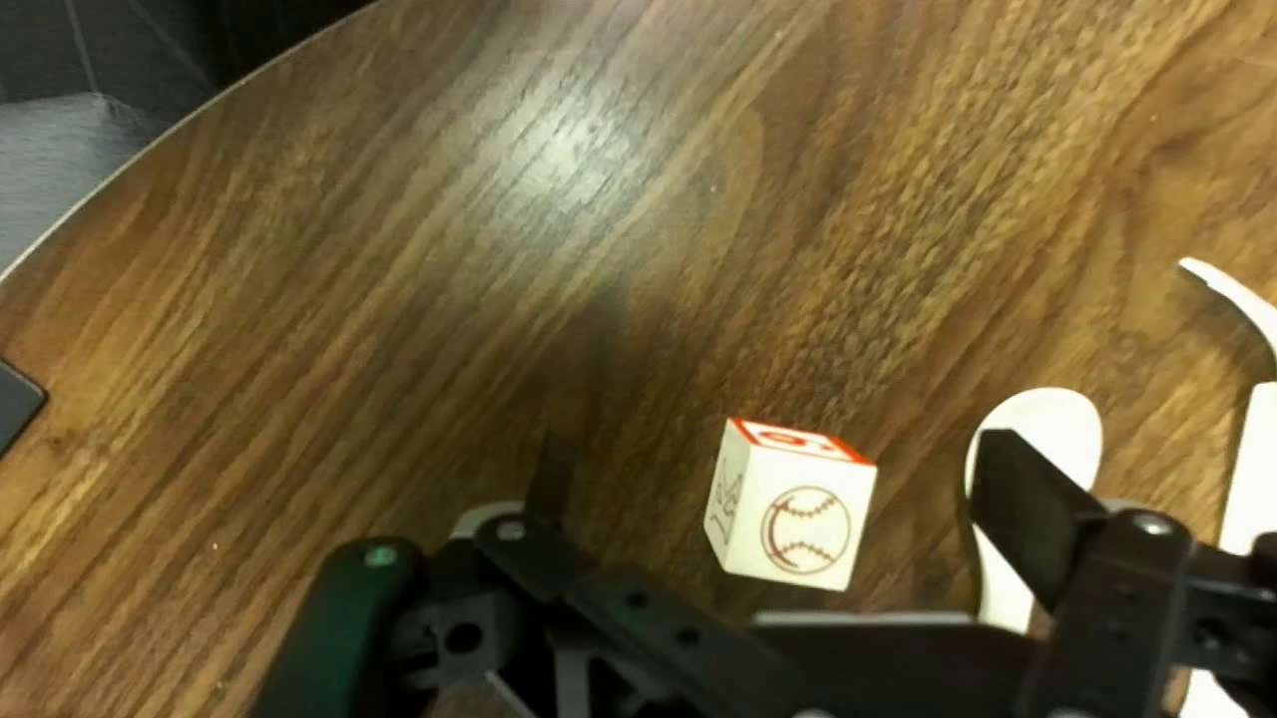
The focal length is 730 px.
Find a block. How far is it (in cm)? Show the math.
Position in the image: (791, 490)
Edges: (771, 579), (804, 432)
Size in the image = sqrt((804 - 771)^2 + (579 - 432)^2) = 151 px
Real size: about 3.7 cm
Distance = focal length * real size / size in the image = 730 * 3.7 / 151 = 17.9 cm
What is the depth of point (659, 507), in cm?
19.5
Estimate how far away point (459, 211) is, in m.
0.177
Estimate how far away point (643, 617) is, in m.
0.088
